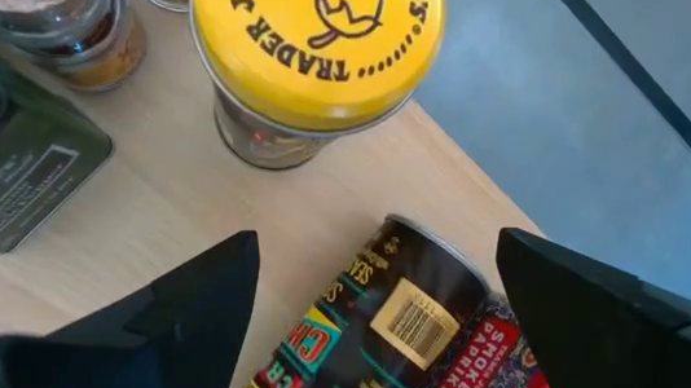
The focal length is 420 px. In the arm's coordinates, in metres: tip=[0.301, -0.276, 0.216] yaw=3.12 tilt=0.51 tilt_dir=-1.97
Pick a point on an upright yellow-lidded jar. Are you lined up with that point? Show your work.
Upright yellow-lidded jar: at (315, 39)
Spot straight below the gripper: (329, 244)
Gap right in the image ≈ -0.023 m
Gap up in the image ≈ 0.040 m
Image right, in the arm's axes = (cos(yaw), sin(yaw)) = (cos(3.12), sin(3.12)) = (-1.000, 0.022)
Image up, in the arm's axes = (-sin(yaw), cos(yaw)) = (-0.022, -1.000)
Move = gap right × image right + gap up × image up = -0.023 × (-1.000, 0.022) + 0.040 × (-0.022, -1.000) = (0.022, -0.041) m
Target = tip + move = (0.301, -0.276) + (0.022, -0.041) = (0.323, -0.317) m
Distance to move = √(0.022² + (-0.041)²) = 0.047 m
Lined up (within 0.02 m)? 0.047 ≥ 0.02, so no
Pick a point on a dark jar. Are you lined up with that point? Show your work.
Dark jar: at (413, 325)
Spot straight below the gripper: (329, 244)
Gap right in the image ≈ 0.022 m
Gap up in the image ≈ -0.027 m
Image right, in the arm's axes = (cos(yaw), sin(yaw)) = (cos(3.12), sin(3.12)) = (-1.000, 0.022)
Image up, in the arm's axes = (-sin(yaw), cos(yaw)) = (-0.022, -1.000)
Move = gap right × image right + gap up × image up = 0.022 × (-1.000, 0.022) + (-0.027) × (-0.022, -1.000) = (-0.021, 0.027) m
Target = tip + move = (0.301, -0.276) + (-0.021, 0.027) = (0.280, -0.249) m
Distance to move = √((-0.021)² + 0.027²) = 0.034 m
Lined up (within 0.02 m)? 0.034 ≥ 0.02, so no
